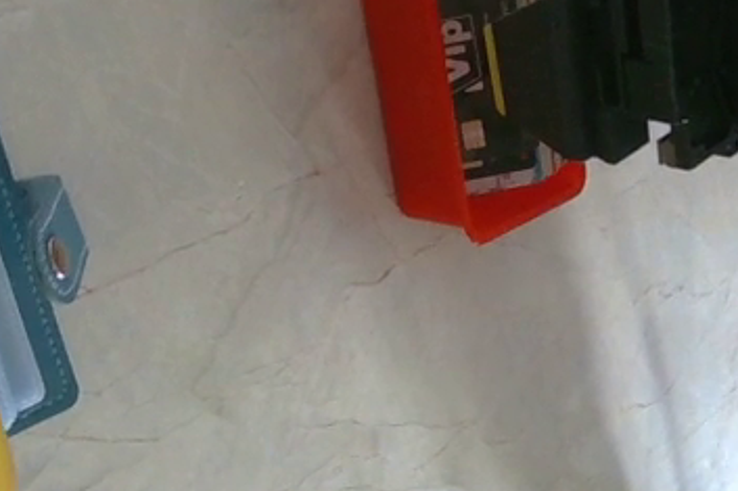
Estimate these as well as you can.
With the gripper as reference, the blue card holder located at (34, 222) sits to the left.
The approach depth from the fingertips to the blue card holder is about ten centimetres.
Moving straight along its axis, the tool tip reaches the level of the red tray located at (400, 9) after twenty-three centimetres.
